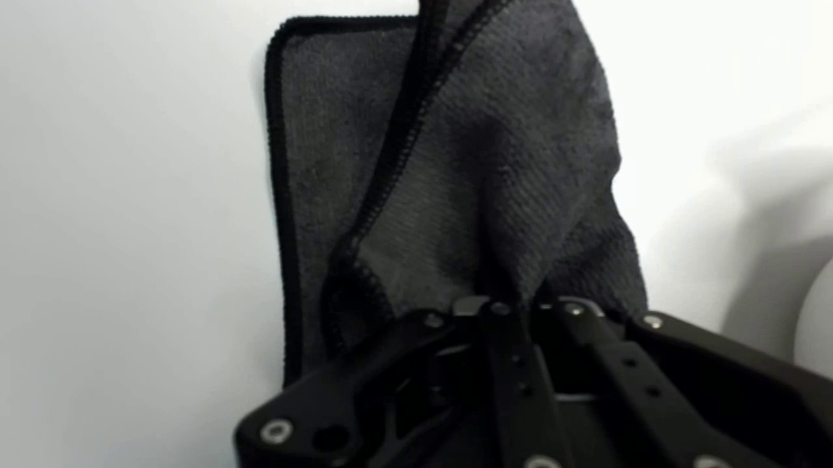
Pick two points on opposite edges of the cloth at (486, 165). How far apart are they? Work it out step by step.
Physical size ≈ 11.6 cm
Opposite edges: (275, 204), (616, 142)
Size in pixels = √((616 − 275)² + (204 − 142)²) = 347 px
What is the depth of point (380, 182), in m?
0.15
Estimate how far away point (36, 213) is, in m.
0.17
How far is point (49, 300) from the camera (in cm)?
16.9
